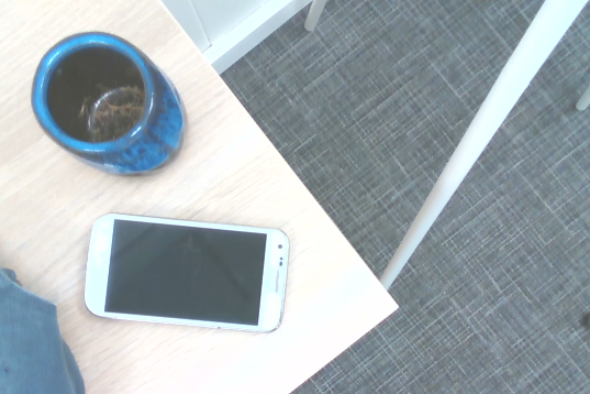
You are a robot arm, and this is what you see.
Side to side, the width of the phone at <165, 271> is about 6.7 cm.
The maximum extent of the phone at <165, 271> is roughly 12.8 cm.
